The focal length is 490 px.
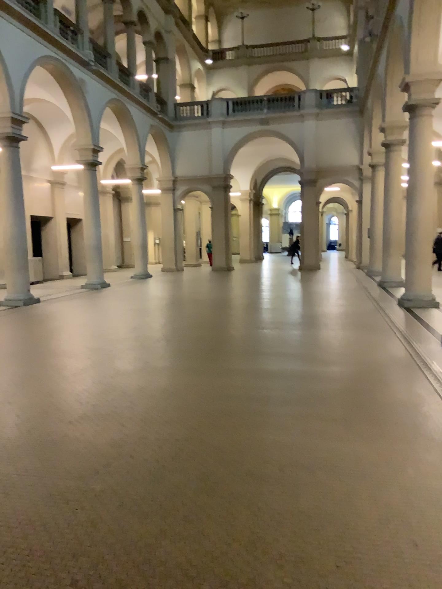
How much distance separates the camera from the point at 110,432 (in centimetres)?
385

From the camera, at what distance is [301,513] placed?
8.85ft

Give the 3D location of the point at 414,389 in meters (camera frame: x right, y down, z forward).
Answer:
(1.87, 0.97, 4.70)

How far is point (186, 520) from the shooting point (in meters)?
2.64

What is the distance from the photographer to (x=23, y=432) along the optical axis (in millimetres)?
3883

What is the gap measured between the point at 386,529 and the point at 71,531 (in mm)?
1645

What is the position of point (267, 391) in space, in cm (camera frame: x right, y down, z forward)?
(46, 101, 478)

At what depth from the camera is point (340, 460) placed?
331 cm

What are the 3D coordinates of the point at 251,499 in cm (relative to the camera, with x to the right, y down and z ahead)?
(18, 123, 284)

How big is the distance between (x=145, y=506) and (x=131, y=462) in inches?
22.7

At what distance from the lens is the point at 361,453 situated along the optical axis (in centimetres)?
340

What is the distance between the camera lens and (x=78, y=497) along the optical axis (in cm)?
289

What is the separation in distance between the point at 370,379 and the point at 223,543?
296 cm

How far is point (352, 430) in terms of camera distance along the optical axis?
3797 millimetres

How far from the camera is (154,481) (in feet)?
10.1
